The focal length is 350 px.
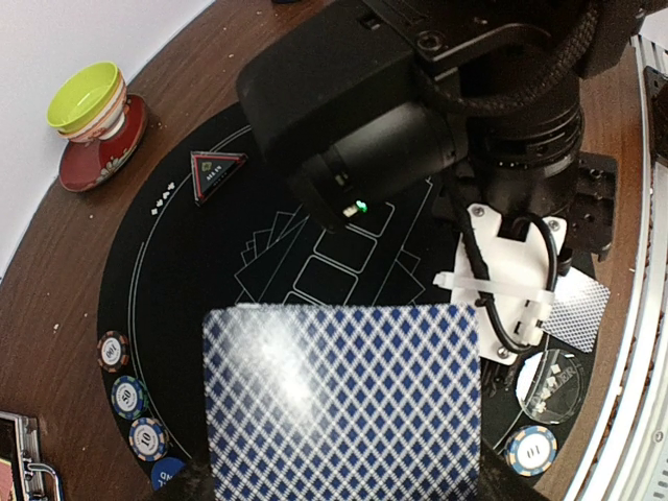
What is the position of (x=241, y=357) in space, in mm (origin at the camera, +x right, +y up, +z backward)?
(-21, -20, -70)

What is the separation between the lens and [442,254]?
0.930ft

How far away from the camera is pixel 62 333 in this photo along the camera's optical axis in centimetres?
30.4

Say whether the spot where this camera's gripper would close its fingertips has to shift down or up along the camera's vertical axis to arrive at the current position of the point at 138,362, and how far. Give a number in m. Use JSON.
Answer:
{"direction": "down", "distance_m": 0.043}

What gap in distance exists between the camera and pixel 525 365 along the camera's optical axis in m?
0.243

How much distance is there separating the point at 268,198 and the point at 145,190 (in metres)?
0.154

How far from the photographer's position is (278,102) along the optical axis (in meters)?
0.090

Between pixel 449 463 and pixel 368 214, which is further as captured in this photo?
pixel 368 214

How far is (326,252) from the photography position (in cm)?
29.6

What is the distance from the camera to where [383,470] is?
0.214ft

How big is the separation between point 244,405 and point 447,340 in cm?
4.5

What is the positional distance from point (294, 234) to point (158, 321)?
0.153m

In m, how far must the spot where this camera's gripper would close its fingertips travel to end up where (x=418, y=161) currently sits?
0.089

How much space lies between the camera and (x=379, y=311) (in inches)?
2.86

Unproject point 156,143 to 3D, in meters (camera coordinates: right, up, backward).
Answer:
(-0.228, 0.143, -0.372)

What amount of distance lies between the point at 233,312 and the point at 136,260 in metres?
0.310

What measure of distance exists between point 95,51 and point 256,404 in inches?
22.65

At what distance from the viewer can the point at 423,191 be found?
1.000 ft

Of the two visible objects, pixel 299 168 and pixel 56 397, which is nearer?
pixel 299 168

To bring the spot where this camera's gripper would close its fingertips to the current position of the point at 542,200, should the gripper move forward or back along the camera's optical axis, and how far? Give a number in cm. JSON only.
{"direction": "forward", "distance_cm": 4.9}

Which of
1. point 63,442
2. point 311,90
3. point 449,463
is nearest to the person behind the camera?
point 449,463

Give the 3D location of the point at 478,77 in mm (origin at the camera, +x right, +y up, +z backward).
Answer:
(46, 61, -101)

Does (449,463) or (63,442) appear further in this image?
(63,442)

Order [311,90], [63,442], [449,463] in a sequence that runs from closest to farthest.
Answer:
[449,463], [311,90], [63,442]

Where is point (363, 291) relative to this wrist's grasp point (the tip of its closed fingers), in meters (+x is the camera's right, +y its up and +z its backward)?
(0.016, 0.028, -0.188)

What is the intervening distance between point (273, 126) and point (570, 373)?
0.278 m

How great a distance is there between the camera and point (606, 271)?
0.261 meters
